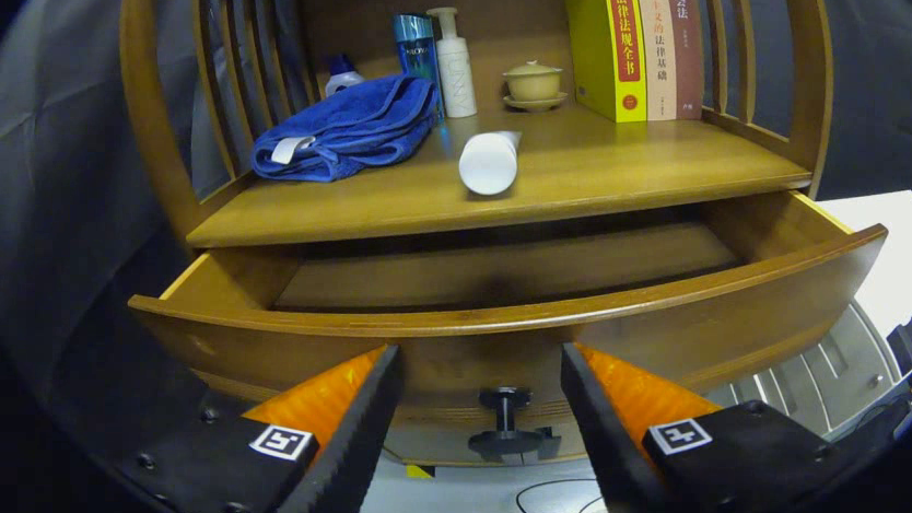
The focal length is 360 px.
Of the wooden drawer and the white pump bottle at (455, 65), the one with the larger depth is the white pump bottle.
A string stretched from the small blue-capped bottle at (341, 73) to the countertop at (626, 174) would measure 46.4 cm.
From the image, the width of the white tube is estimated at 3.8 cm.
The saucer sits 48.2 cm from the camera.
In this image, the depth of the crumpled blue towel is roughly 31.9 cm.
